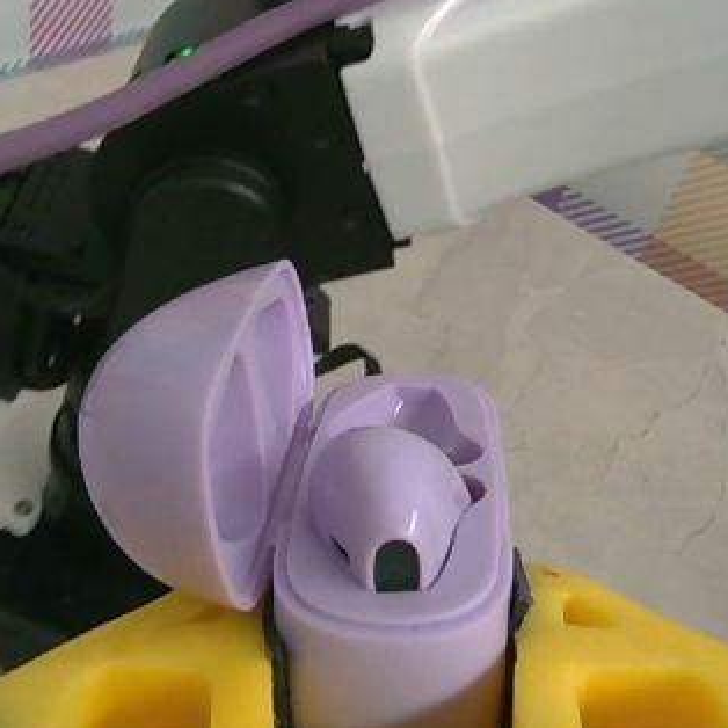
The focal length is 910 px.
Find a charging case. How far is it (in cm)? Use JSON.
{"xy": [386, 661], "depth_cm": 6.7}
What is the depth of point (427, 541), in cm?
7.1
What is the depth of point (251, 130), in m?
0.20
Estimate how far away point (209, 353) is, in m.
0.07
